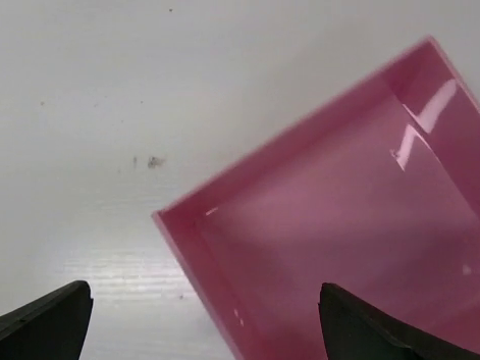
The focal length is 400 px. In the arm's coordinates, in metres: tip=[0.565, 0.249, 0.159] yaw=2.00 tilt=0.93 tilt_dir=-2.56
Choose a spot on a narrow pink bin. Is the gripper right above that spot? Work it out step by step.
Narrow pink bin: at (394, 197)
Going straight down, the gripper lands at: (249, 275)
Gap right in the image ≈ 0.098 m
Gap up in the image ≈ 0.053 m
Image right, in the arm's axes = (cos(yaw), sin(yaw)) = (cos(2.00), sin(2.00)) = (-0.416, 0.909)
Image up, in the arm's axes = (-sin(yaw), cos(yaw)) = (-0.909, -0.416)
Move = gap right * image right + gap up * image up = 0.098 * (-0.416, 0.909) + 0.053 * (-0.909, -0.416) = (-0.089, 0.067) m
New position = tip + move = (0.565, 0.249) + (-0.089, 0.067) = (0.476, 0.316) m
Length of the move = sqrt((-0.089)^2 + 0.067^2) = 0.111 m
Lined up (within 0.02 m)? 0.111 >= 0.02, so no
